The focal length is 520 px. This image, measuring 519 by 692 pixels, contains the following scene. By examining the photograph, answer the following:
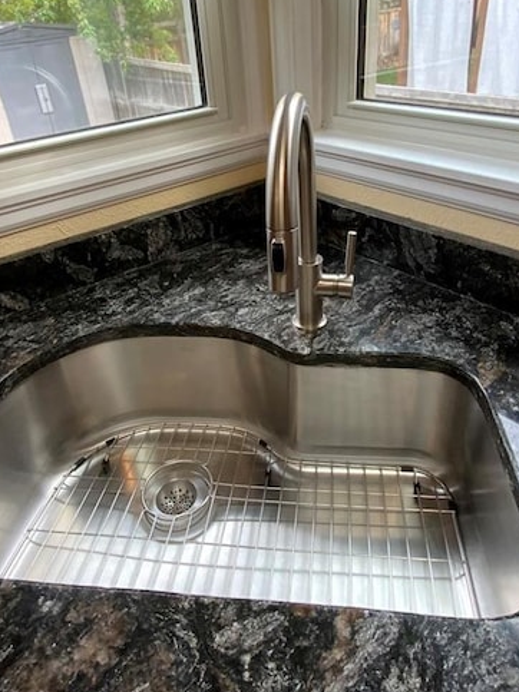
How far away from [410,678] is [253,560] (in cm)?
37

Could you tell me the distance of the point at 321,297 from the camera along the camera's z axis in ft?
2.73

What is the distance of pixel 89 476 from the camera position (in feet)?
3.03

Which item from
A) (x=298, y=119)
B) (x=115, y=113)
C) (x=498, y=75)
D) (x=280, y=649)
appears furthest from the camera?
(x=115, y=113)

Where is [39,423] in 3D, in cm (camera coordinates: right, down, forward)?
(-37, 12, 89)

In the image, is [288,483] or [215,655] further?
[288,483]

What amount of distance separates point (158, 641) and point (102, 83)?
34.4 inches

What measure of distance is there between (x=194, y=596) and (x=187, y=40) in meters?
0.96

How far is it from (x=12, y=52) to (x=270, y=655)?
35.8 inches

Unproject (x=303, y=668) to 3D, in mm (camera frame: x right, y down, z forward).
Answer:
(37, 267, 472)

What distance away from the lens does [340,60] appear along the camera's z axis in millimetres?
979

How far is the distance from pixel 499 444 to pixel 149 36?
0.91m

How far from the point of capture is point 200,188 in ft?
3.48

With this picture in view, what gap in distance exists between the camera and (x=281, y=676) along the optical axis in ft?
1.54

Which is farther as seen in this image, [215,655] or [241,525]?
[241,525]

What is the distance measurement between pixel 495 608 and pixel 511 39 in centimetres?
80

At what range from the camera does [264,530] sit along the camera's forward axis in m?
0.84

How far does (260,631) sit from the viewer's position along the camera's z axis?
0.50 meters

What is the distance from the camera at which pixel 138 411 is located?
3.29 feet

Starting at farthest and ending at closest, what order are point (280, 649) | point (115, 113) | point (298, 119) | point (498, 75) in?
point (115, 113)
point (498, 75)
point (298, 119)
point (280, 649)

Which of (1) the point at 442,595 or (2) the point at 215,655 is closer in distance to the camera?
(2) the point at 215,655

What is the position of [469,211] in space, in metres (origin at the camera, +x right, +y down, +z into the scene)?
(0.34, -0.22, 0.83)

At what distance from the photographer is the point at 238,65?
103 cm
